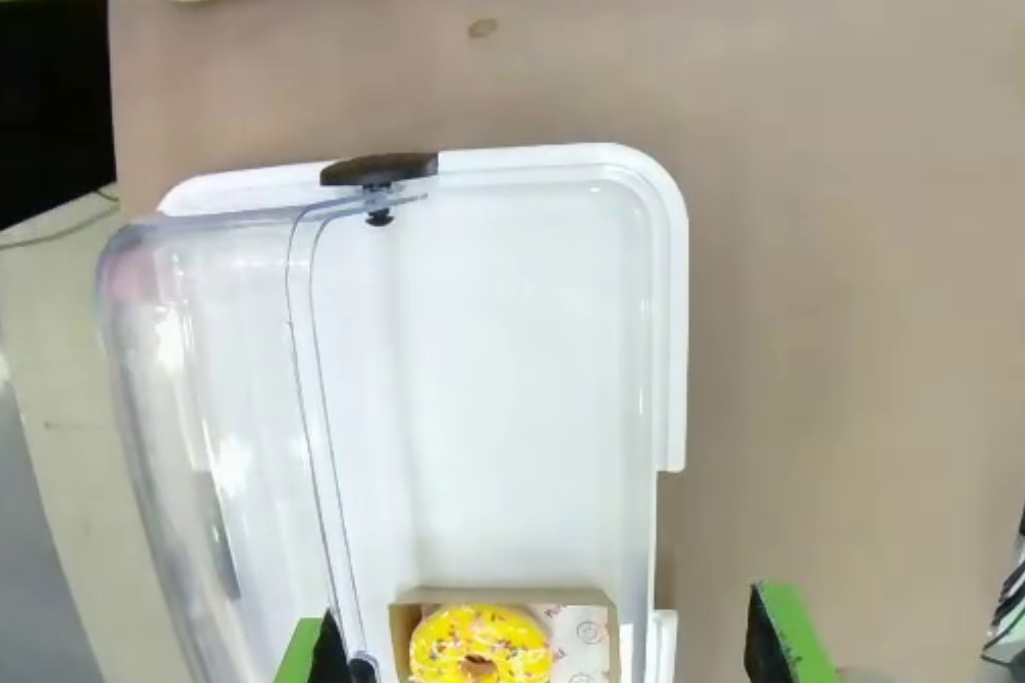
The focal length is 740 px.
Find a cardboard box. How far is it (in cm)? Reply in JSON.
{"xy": [406, 614], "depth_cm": 45.3}
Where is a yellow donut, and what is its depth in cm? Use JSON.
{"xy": [481, 657], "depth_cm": 45.5}
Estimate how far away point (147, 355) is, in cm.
40.9
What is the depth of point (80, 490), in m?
1.526
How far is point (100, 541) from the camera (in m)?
1.563
